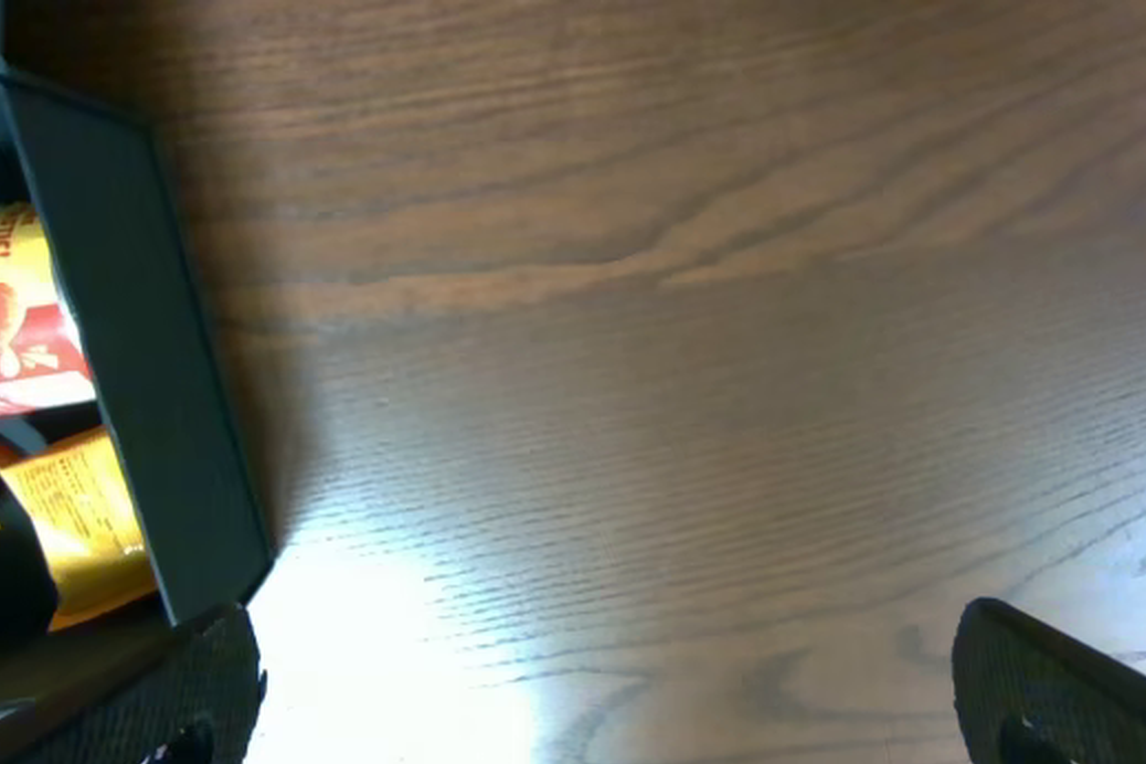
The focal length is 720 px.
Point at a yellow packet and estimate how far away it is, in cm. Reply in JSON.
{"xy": [67, 486], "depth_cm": 22.7}
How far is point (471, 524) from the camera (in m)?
0.309
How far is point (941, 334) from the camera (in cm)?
32.4
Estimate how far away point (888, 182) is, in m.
0.306
